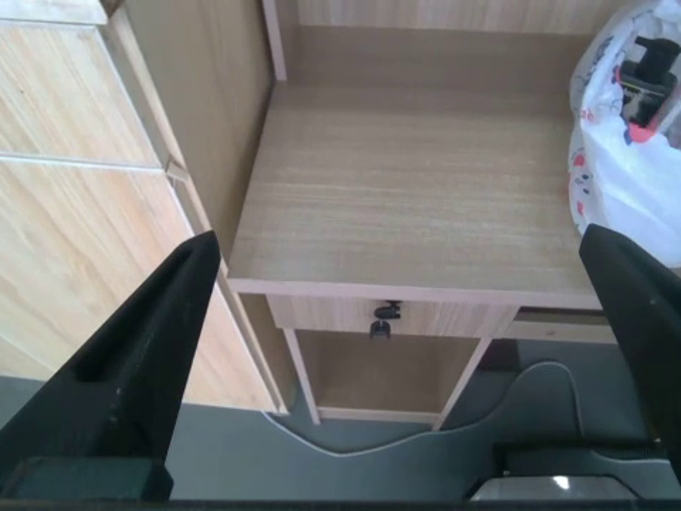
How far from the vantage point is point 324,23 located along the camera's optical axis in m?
0.754

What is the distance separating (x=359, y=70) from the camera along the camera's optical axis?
693mm

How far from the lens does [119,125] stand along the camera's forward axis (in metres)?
0.391

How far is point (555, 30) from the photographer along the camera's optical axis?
0.737m

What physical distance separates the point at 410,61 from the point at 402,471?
838mm

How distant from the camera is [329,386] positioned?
3.382ft

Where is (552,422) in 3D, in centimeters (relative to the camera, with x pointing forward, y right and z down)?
(108.9, 49.7, 39.2)

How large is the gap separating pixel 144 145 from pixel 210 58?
13.3cm

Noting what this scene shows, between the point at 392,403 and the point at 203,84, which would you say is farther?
the point at 392,403

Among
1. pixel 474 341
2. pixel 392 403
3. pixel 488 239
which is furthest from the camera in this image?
pixel 392 403

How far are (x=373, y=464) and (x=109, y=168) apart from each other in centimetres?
86.8

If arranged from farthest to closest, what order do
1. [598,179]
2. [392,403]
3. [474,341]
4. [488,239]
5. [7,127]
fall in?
[392,403], [474,341], [488,239], [598,179], [7,127]

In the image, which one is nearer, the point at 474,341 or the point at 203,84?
the point at 203,84

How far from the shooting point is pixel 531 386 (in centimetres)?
114.1

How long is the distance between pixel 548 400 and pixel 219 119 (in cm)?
100.1

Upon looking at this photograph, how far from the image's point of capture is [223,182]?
0.552m

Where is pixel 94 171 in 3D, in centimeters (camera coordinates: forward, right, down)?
(44.2, -22.6, -7.7)

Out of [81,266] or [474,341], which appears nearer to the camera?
[81,266]

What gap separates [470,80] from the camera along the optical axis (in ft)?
2.228

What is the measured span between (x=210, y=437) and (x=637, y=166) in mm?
1010

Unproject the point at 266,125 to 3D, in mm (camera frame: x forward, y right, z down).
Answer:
(626, -97, -169)

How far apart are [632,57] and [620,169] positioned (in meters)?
0.173

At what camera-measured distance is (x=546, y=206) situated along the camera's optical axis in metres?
0.542
